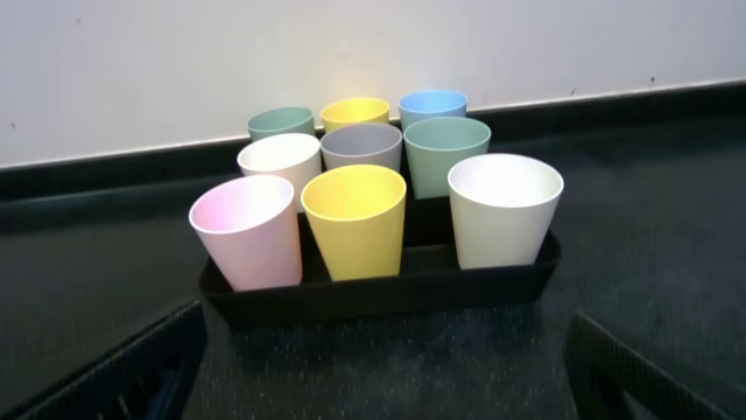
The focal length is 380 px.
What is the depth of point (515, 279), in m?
0.27
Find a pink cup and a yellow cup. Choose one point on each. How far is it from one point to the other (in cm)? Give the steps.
Pink cup: pixel (241, 214), depth ~ 29.8 cm
Yellow cup: pixel (353, 196), depth ~ 30.8 cm
Gap across the image ~ 8.9 cm
Depth gap = 30.8 - 29.8 = 1.0 cm
Straight-line distance = sqrt(gap across the image**2 + depth gap**2) = sqrt(8.9**2 + 1.0**2) = 9.0 cm
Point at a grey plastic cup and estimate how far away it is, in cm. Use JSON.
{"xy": [364, 144], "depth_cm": 37.9}
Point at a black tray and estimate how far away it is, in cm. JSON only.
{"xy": [434, 286], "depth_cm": 27.1}
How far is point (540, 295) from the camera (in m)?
0.28
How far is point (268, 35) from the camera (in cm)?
42.7
